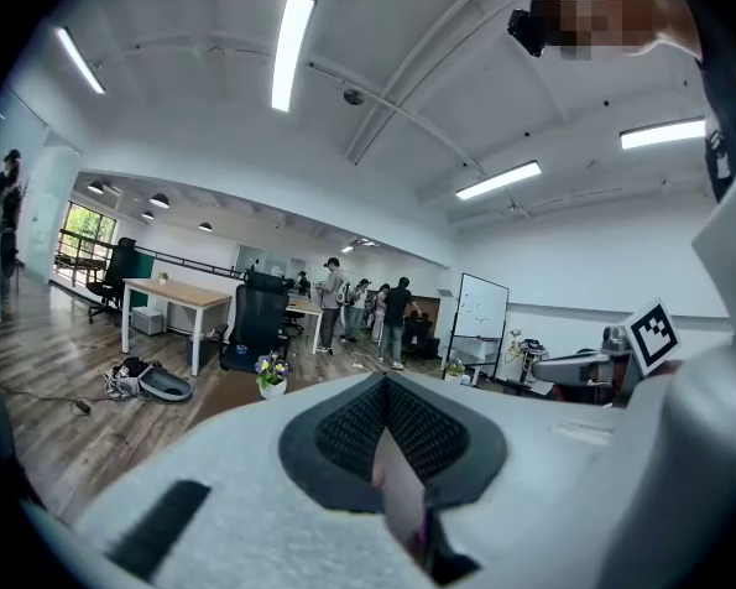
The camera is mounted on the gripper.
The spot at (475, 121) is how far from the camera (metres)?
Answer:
1.572
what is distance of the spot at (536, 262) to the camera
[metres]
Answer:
2.411
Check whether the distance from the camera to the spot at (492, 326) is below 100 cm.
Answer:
nope
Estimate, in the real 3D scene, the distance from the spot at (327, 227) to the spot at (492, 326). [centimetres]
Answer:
320.7
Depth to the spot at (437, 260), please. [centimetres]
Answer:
374.6
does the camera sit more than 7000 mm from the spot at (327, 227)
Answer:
nope
